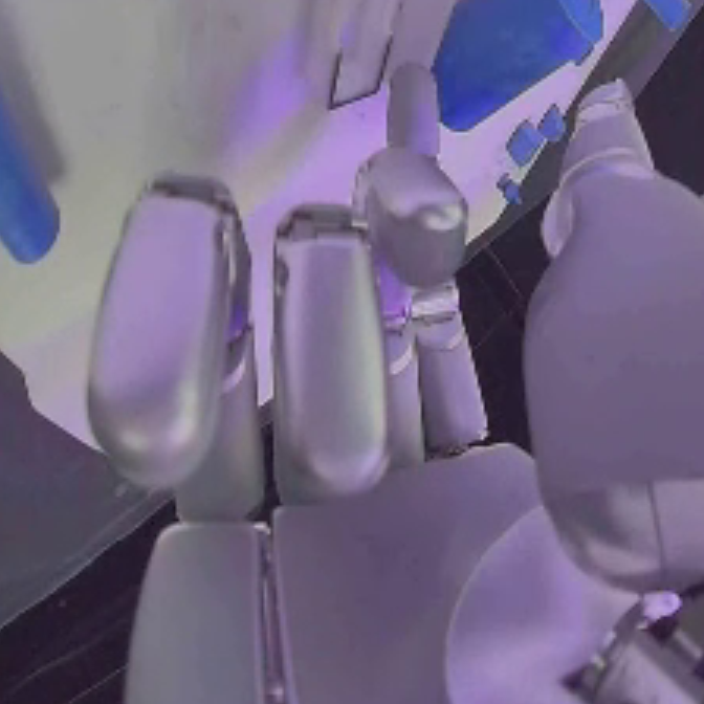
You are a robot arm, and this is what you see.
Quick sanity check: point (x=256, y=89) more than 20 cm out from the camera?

Nope.

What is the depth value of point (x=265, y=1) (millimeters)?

Roughly 87 mm.

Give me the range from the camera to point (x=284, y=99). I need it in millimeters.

Roughly 117 mm.

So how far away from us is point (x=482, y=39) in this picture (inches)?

Roughly 4 in.

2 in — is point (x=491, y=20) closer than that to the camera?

Nope.

